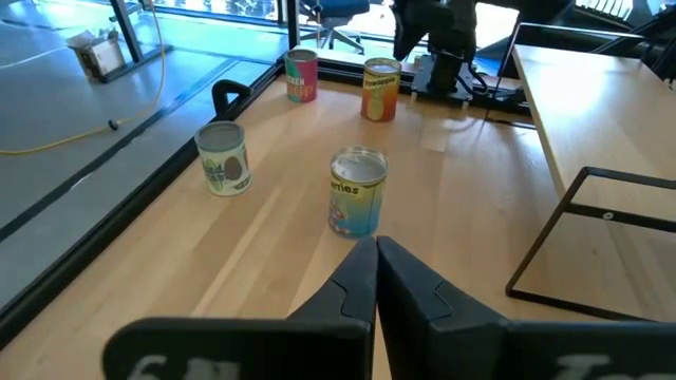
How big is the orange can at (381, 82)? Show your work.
True size ≈ 11.4 cm
Endpoints: (378, 121), (383, 58)
Size in pixels = √((383 − 378)² + (121 − 58)²) = 63 px
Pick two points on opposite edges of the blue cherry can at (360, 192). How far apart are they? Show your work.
True size ≈ 5.9 cm
Endpoints: (330, 191), (381, 193)
Size in pixels = √((381 − 330)² + (193 − 191)²) = 51 px
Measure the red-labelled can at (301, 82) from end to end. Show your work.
True size ≈ 10.1 cm
Endpoints: (301, 49), (301, 101)
Size in pixels = 101 − 49 = 52 px
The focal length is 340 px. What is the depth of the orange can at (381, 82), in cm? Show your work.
Depth = focal length × true size ÷ size in pixels = 340 × 11.4 ÷ 63 = 61.5 cm
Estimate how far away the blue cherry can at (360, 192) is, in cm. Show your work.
Depth = focal length × true size ÷ size in pixels = 340 × 5.9 ÷ 51 = 39.3 cm
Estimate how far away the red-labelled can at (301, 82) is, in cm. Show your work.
Depth = focal length × true size ÷ size in pixels = 340 × 10.1 ÷ 52 = 66.0 cm
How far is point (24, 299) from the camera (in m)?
0.349
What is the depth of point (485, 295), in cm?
39.1
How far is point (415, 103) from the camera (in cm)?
72.0
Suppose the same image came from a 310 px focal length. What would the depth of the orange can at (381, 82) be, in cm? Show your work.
Depth = focal length × true size ÷ size in pixels = 310 × 11.4 ÷ 63 = 56.1 cm
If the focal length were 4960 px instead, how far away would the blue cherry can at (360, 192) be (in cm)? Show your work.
Depth = focal length × true size ÷ size in pixels = 4960 × 5.9 ÷ 51 = 573.8 cm
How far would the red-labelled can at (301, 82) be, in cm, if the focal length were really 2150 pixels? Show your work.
Depth = focal length × true size ÷ size in pixels = 2150 × 10.1 ÷ 52 = 417.6 cm
